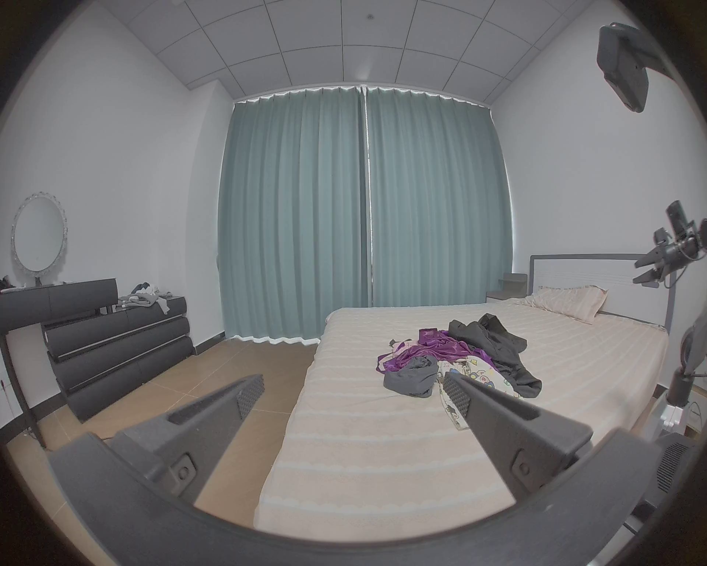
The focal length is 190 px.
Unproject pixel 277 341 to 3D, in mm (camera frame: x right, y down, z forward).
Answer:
(-823, 636, 1957)

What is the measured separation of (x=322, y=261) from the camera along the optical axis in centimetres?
182.6

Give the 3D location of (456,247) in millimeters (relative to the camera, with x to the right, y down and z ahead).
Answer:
(1081, -368, 1814)

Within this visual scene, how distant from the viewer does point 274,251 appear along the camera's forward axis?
6.026ft

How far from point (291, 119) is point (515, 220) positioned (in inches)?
110.21

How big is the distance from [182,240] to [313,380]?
1719 millimetres

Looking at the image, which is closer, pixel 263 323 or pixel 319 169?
pixel 319 169

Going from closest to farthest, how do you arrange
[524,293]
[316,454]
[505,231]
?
[316,454]
[524,293]
[505,231]

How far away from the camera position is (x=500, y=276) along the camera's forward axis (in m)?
1.884

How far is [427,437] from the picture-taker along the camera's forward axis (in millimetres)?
305

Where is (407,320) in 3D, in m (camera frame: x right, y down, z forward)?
(0.351, 0.233, 1.170)

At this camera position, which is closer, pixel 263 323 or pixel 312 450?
pixel 312 450

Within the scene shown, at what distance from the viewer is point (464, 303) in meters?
1.872

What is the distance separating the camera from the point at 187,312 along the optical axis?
54.34 inches

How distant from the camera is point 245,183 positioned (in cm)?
173.9

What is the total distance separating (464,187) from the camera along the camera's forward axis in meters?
1.751

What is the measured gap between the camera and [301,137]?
5.547 feet

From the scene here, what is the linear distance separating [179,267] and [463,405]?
2.050 meters

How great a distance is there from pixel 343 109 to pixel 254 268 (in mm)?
1997

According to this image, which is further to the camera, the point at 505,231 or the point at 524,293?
the point at 505,231

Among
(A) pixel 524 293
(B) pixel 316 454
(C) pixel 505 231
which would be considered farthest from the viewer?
(C) pixel 505 231

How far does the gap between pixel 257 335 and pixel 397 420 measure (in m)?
1.950

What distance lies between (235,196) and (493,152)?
10.001 feet
